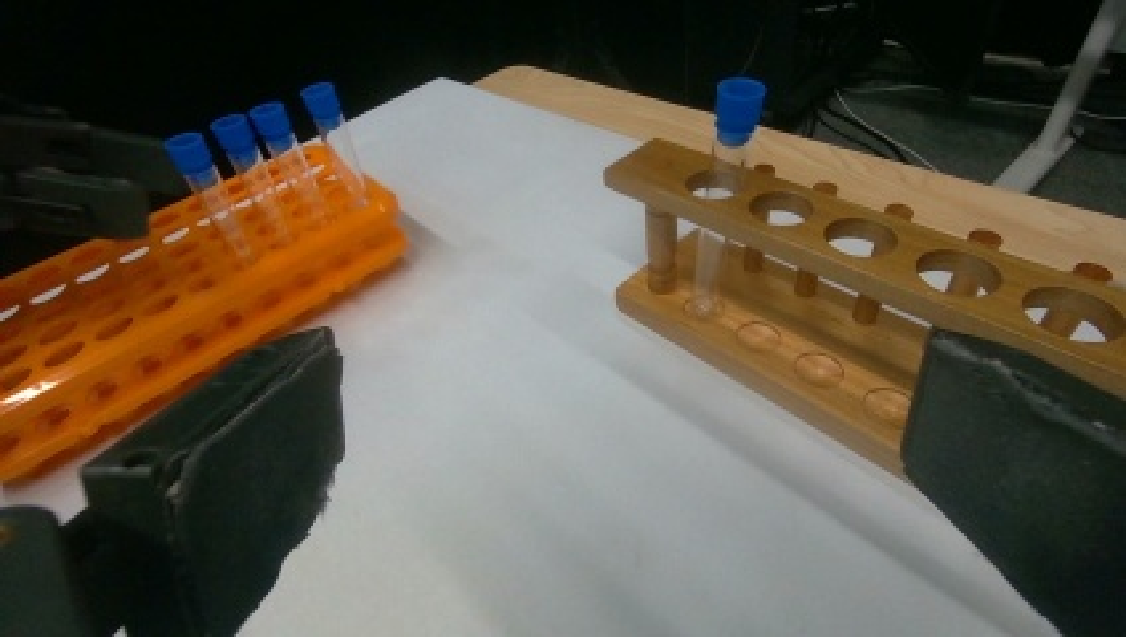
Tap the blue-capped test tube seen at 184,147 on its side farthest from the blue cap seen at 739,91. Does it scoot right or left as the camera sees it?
right
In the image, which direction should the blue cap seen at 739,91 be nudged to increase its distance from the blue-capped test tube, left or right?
right
